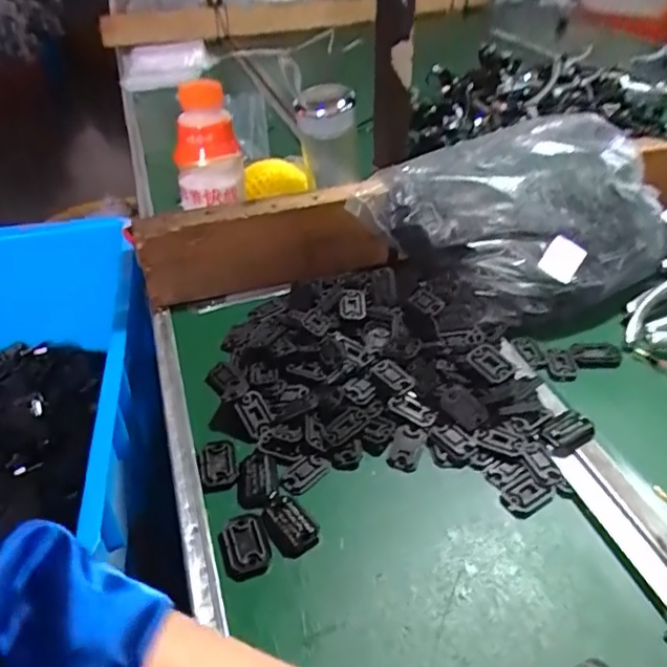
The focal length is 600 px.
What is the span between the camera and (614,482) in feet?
1.403

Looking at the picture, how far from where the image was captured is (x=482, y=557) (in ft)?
1.286

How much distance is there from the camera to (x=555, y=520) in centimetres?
41.3

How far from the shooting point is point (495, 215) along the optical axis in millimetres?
552

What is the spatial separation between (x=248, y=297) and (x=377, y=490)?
26.9cm

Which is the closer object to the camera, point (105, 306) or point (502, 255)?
point (502, 255)

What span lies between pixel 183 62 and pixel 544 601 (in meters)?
1.234

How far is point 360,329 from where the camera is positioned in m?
0.552

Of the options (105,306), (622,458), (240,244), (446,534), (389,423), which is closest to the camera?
(446,534)

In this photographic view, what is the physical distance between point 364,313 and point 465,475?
0.618ft

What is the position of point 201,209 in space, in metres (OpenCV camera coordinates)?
(-0.128, -0.121, 0.582)

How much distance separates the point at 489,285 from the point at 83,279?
0.530 metres

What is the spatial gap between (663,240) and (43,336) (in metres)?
0.795

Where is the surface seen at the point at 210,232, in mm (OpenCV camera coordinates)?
(-119, -97, 576)

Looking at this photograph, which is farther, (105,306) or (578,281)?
(105,306)

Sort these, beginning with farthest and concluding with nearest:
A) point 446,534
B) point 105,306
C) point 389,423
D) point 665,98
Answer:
point 665,98, point 105,306, point 389,423, point 446,534

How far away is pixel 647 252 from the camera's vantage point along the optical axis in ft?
1.942

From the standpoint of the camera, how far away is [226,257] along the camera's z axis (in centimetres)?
60.7

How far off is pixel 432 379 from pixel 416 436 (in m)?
0.052

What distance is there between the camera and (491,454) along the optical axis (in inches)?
17.70

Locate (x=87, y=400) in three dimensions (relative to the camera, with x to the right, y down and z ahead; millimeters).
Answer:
(-324, 88, 791)

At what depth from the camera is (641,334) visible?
0.549 m

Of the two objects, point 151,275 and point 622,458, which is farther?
point 151,275
